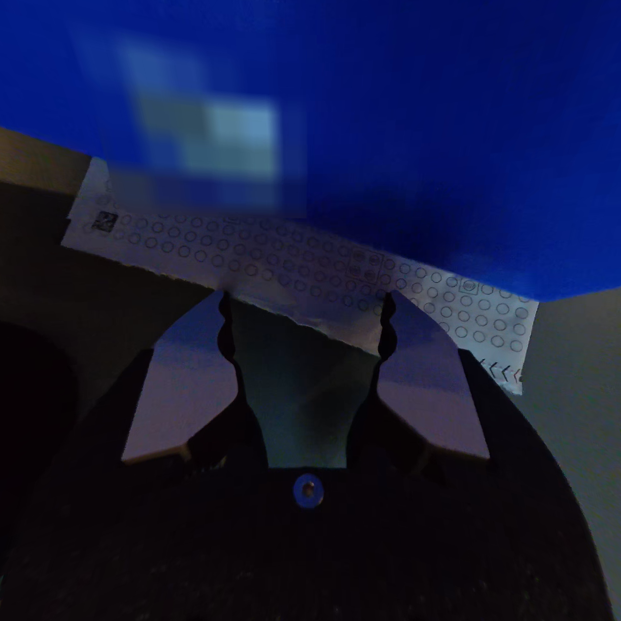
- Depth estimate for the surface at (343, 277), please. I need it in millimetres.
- It's about 145mm away.
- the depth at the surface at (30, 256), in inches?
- Roughly 5.6in.
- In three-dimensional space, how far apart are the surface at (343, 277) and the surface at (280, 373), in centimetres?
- Close to 6.3cm.
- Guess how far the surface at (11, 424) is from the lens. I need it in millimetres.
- It's roughly 118mm from the lens.
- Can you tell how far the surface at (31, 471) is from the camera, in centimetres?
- About 12.2cm.
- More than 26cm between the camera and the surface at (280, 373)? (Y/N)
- N
